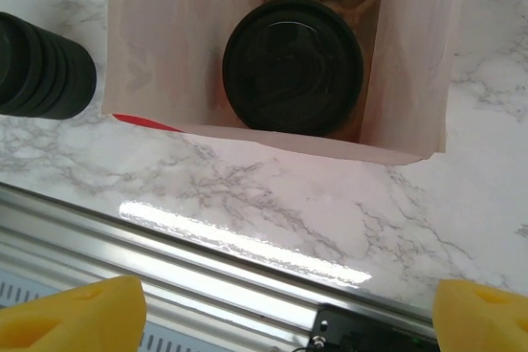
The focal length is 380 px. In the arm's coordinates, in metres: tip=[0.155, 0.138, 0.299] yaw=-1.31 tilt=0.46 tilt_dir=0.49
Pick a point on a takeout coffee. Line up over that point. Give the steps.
Takeout coffee: pixel (293, 65)
Going straight down, the gripper lands at: (323, 192)
Offset right in the image ≈ -0.013 m
Offset up in the image ≈ 0.089 m
Image right, in the arm's axes = (cos(yaw), sin(yaw)) = (cos(-1.31), sin(-1.31)) = (0.258, -0.966)
Image up, in the arm's axes = (-sin(yaw), cos(yaw)) = (0.966, 0.258)
Move = offset right × image right + offset up × image up = -0.013 × (0.258, -0.966) + 0.089 × (0.966, 0.258) = (0.083, 0.036) m
Goal = tip + move = (0.155, 0.138) + (0.083, 0.036) = (0.238, 0.174) m
Length of the move = √(0.083² + 0.036²) = 0.090 m
Lined up before moving (within 0.02 m)? 0.090 ≥ 0.02, so no
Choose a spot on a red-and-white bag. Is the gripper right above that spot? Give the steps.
Red-and-white bag: pixel (416, 62)
Going straight down, the gripper lands at: (323, 192)
Offset right in the image ≈ 0.048 m
Offset up in the image ≈ 0.077 m
Image right, in the arm's axes = (cos(yaw), sin(yaw)) = (cos(-1.31), sin(-1.31)) = (0.258, -0.966)
Image up, in the arm's axes = (-sin(yaw), cos(yaw)) = (0.966, 0.258)
Move = offset right × image right + offset up × image up = 0.048 × (0.258, -0.966) + 0.077 × (0.966, 0.258) = (0.087, -0.027) m
Goal = tip + move = (0.155, 0.138) + (0.087, -0.027) = (0.242, 0.111) m
Length of the move = √(0.087² + (-0.027)²) = 0.091 m
Lined up (within 0.02 m)? 0.091 ≥ 0.02, so no
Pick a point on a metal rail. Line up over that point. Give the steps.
Metal rail: pixel (221, 282)
Going straight down, the gripper lands at: (323, 192)
Offset right in the image ≈ -0.108 m
Offset up in the image ≈ -0.097 m
Image right, in the arm's axes = (cos(yaw), sin(yaw)) = (cos(-1.31), sin(-1.31)) = (0.258, -0.966)
Image up, in the arm's axes = (-sin(yaw), cos(yaw)) = (0.966, 0.258)
Move = offset right × image right + offset up × image up = -0.108 × (0.258, -0.966) + (-0.097) × (0.966, 0.258) = (-0.122, 0.079) m
Goal = tip + move = (0.155, 0.138) + (-0.122, 0.079) = (0.033, 0.217) m
Length of the move = √((-0.122)² + 0.079²) = 0.145 m
Lined up before moving (within 0.02 m)? 0.145 ≥ 0.02, so no
